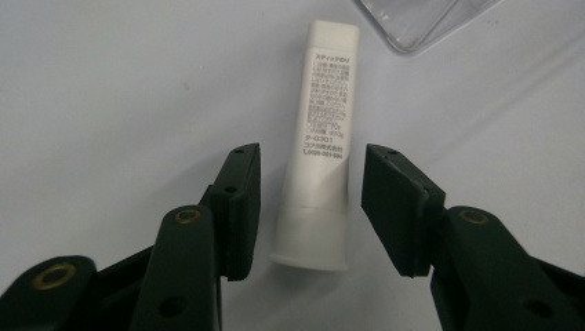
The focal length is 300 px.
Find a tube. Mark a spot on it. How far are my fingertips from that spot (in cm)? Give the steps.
Where the fingertips would meet: at (319, 171), depth ≈ 11.2 cm
Tube: at (318, 138), depth ≈ 10.0 cm
Forward = object depth − fingertip depth = 10.0 − 11.2 = -1.2 cm
Right of the fingertips ≈ -0.1 cm
Down from the fingertips ≈ -1.1 cm
Distance = √(forward² + right² + down²) = √((-1.2)² + (-0.1)² + (-1.1)²) = 1.6 cm
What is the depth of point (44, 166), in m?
0.116
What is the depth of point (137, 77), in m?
0.125
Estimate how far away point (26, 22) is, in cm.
12.6
